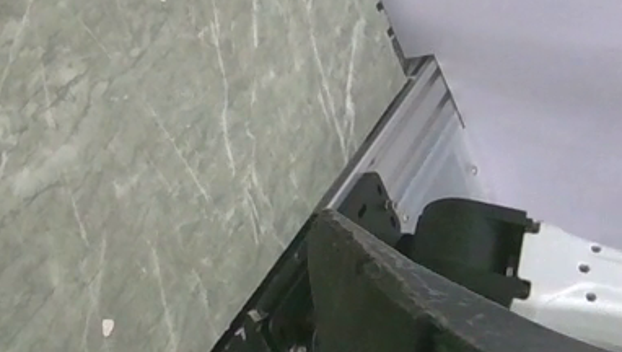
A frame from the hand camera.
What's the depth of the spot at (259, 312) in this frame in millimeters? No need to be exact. 518
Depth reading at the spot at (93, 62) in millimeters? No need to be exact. 411
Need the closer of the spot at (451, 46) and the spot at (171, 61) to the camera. spot at (171, 61)
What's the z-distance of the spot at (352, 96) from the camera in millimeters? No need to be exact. 649
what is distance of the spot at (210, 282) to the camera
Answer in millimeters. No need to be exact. 481
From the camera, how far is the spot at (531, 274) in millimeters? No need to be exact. 487
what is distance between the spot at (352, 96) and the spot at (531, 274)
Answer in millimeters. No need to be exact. 233
